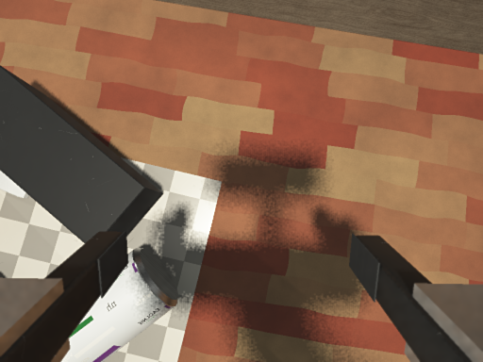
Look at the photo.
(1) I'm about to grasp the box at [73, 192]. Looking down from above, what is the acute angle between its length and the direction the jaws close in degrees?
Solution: 39
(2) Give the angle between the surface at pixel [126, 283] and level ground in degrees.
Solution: 18
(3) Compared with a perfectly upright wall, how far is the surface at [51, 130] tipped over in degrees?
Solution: 90
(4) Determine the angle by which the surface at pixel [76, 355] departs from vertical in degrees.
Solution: 66
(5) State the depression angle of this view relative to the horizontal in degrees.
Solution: 83
